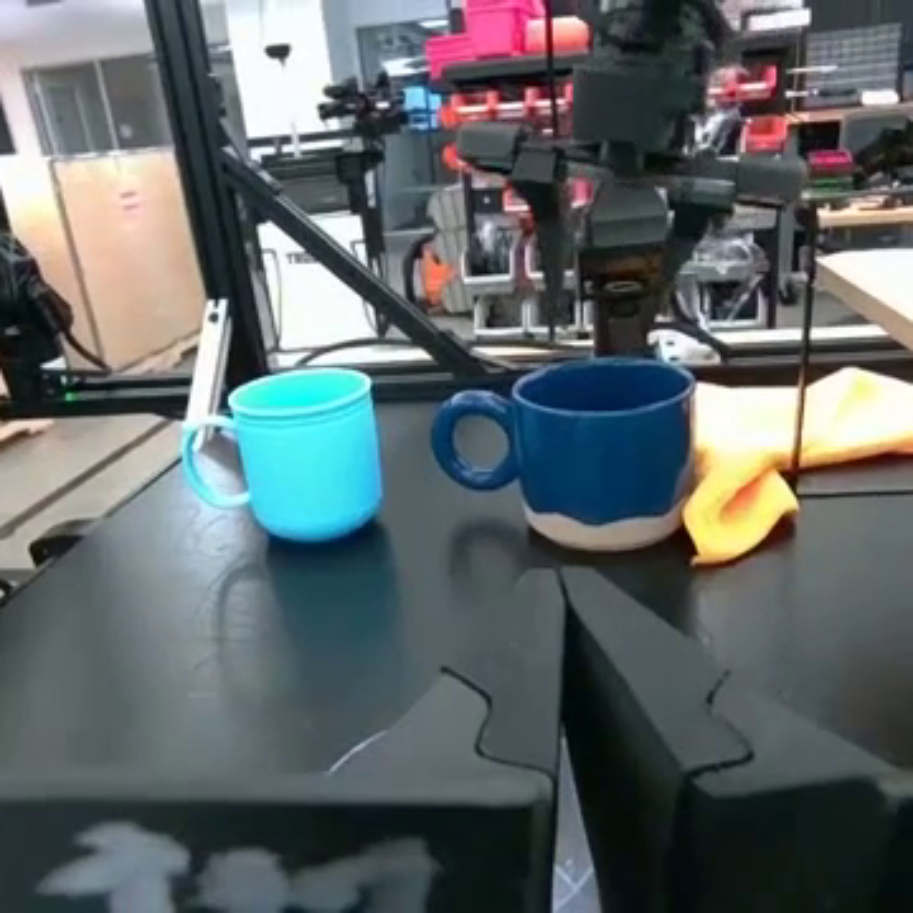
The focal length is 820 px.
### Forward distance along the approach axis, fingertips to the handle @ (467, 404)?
Around 15.7in to go.

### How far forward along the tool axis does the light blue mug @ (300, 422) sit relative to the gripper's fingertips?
I'd say 14.0in.

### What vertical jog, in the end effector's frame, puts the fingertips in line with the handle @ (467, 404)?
The up/down move of the end effector in its own frame that lines it up with the handle @ (467, 404) is 3.7in down.

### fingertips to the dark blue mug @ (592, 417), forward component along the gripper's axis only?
Looks like 12.6in.

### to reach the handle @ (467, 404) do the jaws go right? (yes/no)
No

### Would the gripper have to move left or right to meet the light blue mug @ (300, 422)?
Left for the light blue mug @ (300, 422).

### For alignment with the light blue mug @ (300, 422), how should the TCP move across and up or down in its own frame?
To line the gripper up with the light blue mug @ (300, 422) in its own frame, it should move 4.4in to the left and 3.6in down.

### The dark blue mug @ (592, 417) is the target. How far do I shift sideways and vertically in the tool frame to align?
To center the dark blue mug @ (592, 417) on the tool axis, the gripper moves 2.0in to the right and 3.1in down.

